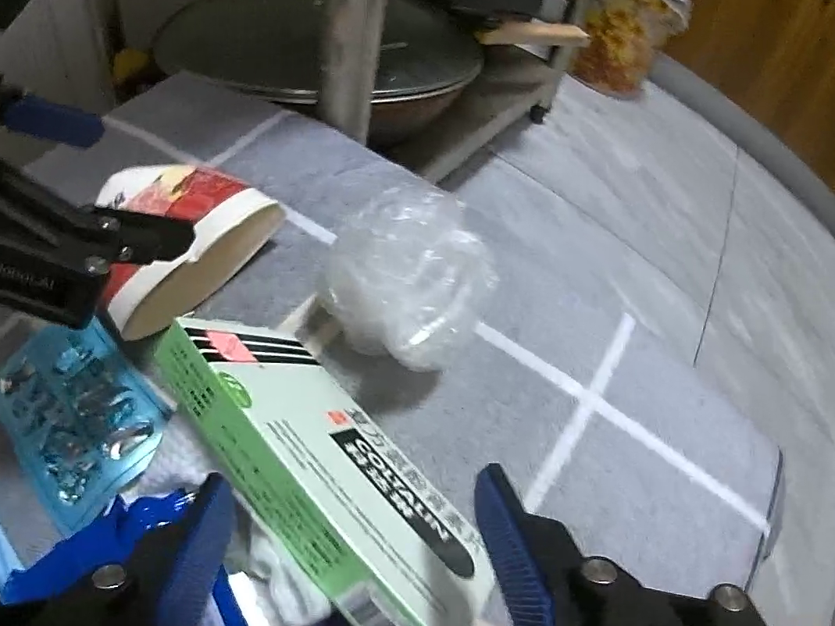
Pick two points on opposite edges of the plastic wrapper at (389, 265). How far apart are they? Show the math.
True size ~ 6.3 cm
Edges: (336, 240), (481, 310)
Size in the image = sqrt((481 - 336)**2 + (310 - 240)**2) = 161 px
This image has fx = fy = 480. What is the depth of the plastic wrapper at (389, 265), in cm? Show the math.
Depth = focal length * true size / size in the image = 480 * 6.3 / 161 = 18.8 cm
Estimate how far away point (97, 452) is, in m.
0.169
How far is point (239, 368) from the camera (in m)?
0.144
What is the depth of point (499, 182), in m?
0.632
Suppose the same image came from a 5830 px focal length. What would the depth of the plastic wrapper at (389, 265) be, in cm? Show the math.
Depth = focal length * true size / size in the image = 5830 * 6.3 / 161 = 228.1 cm
